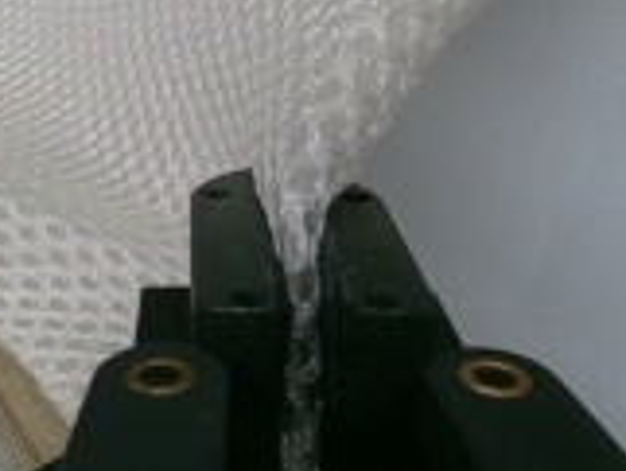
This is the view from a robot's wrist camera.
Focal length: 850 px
**Question:** Which sits in front relative to the camera, the surface at [184, 325] or the surface at [612, 216]?
**Answer:** the surface at [184, 325]

**Question:** Which sits in front relative to the camera, the surface at [499, 387] or the surface at [526, 173]?
**Answer:** the surface at [499, 387]

**Question:** Which sits in front relative to the camera, the surface at [507, 282] or the surface at [382, 395]?
**Answer:** the surface at [382, 395]

